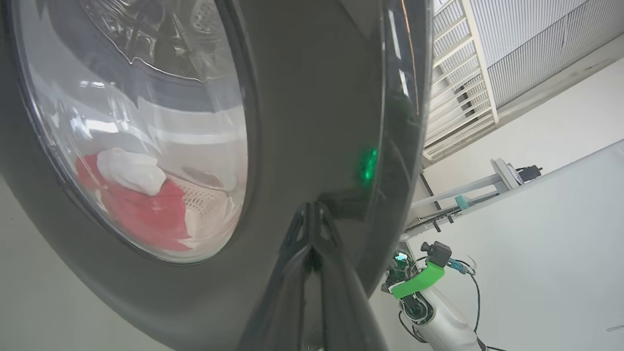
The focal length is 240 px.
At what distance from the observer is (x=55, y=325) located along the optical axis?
402 mm

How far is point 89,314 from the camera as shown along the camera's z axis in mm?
447

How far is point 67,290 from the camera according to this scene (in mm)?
437

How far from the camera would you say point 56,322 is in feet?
1.329
